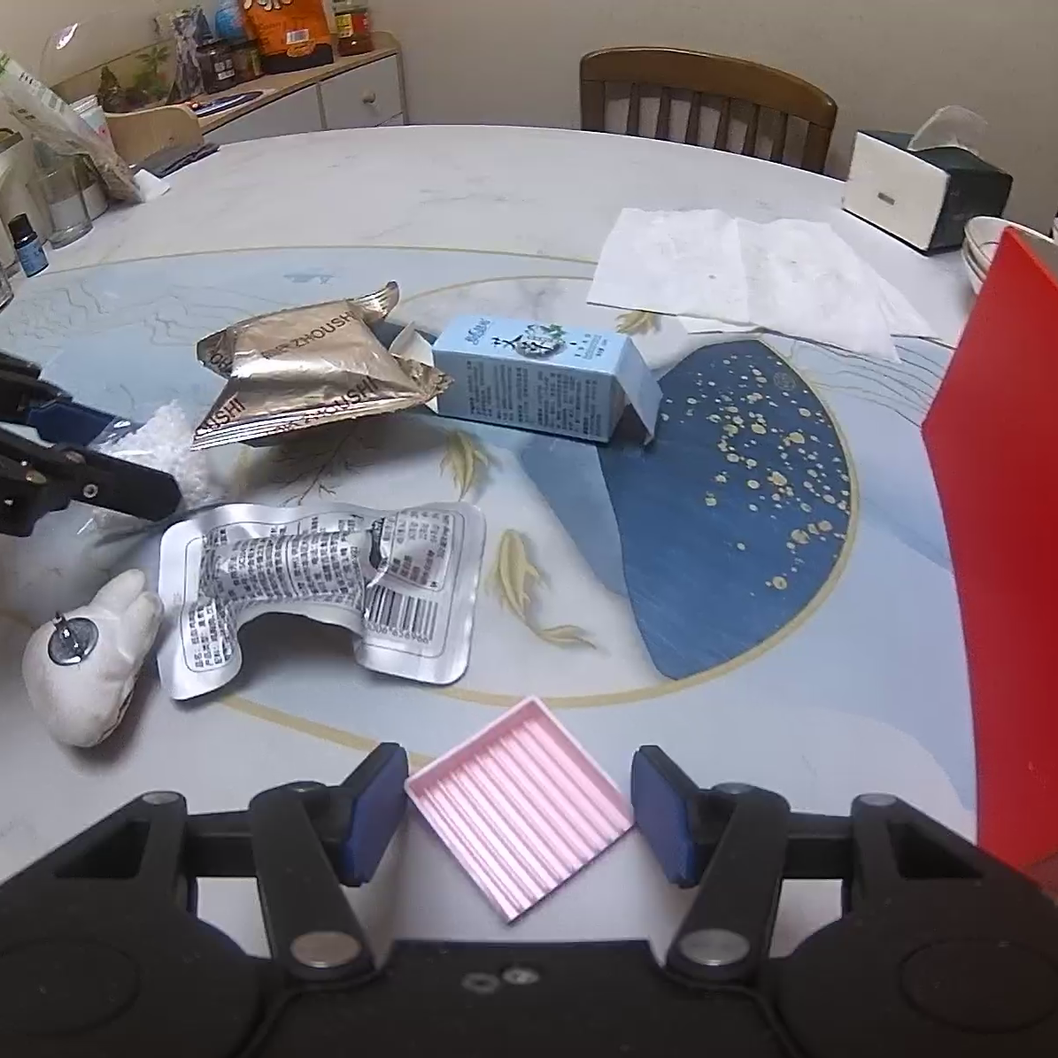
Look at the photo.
Which way, left or right in the camera view, would the white plush toy need to slide to close the horizontal gap with the pouch?
Answer:
right
To keep the pouch from colliding with the white plush toy, which sideways direction in the image should it not be moved, right or left?
Answer:
left
